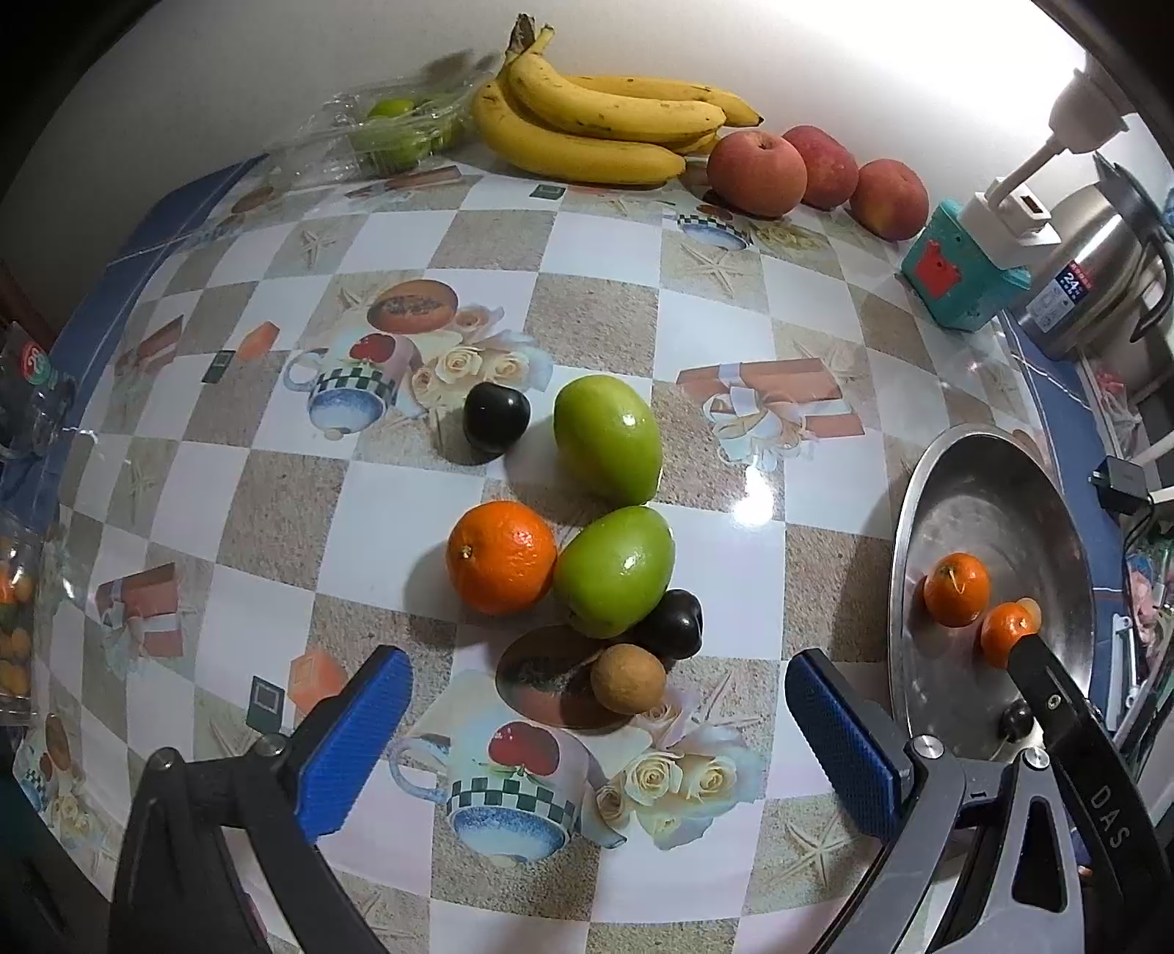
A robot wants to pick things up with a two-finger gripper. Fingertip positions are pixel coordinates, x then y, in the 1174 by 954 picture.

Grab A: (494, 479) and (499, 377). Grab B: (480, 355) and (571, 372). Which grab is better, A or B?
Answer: A

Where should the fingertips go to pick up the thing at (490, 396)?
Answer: [[442, 440], [555, 412]]

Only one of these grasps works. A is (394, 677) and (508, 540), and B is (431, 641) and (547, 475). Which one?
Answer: B

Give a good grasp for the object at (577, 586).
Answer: [[524, 654], [652, 489]]

